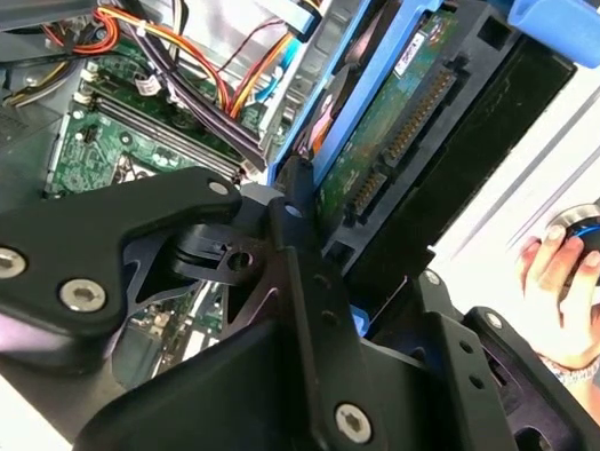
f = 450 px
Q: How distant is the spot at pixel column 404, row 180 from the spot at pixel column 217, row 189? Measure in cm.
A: 4.4 cm.
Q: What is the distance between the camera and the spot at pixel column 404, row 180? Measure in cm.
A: 10.6 cm.
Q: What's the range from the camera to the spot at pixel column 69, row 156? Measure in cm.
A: 41.0 cm.
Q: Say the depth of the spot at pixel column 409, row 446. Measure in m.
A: 0.073 m.
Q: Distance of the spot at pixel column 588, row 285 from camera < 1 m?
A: Yes.
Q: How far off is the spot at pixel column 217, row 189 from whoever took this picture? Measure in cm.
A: 11.0 cm.
